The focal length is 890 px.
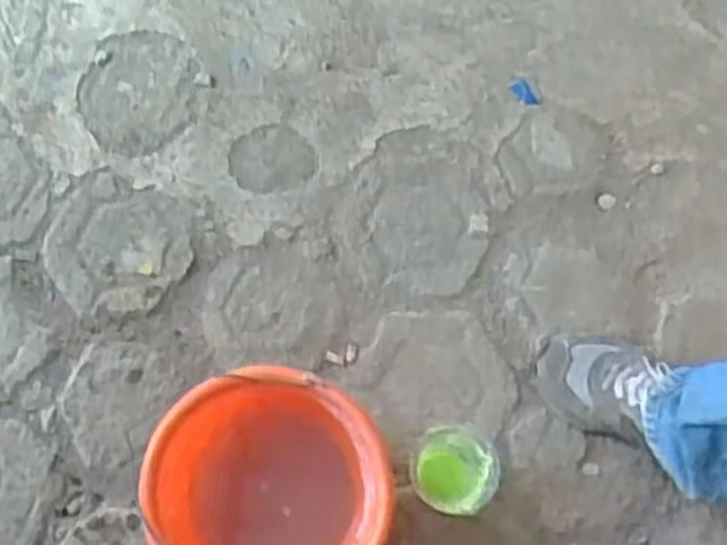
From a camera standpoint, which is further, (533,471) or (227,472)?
(533,471)

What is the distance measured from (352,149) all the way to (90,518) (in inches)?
21.33

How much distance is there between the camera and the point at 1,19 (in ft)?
3.70

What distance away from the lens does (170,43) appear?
3.711 ft

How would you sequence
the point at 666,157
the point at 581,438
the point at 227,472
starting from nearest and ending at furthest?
the point at 227,472 → the point at 581,438 → the point at 666,157

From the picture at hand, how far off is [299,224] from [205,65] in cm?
23.6

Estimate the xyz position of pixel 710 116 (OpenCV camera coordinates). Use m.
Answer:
(0.439, -0.197, 1.140)

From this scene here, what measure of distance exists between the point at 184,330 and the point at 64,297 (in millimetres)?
148

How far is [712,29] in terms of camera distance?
116.1cm

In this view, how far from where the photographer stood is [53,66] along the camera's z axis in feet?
3.66

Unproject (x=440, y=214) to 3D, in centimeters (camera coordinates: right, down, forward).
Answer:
(9.5, -7.2, 110.8)

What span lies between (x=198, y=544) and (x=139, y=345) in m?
0.26

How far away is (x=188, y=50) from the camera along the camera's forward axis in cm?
112.9

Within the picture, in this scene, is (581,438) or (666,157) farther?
(666,157)

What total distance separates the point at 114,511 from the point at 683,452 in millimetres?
622

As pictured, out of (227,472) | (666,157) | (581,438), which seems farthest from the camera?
(666,157)

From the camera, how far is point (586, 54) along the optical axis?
1.17 meters

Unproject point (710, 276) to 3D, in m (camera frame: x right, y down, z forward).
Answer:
(0.419, 0.005, 1.090)

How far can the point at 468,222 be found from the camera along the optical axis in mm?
1106

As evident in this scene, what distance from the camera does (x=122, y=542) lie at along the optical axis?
0.98 m

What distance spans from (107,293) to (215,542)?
327mm

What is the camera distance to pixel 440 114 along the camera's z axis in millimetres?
1136
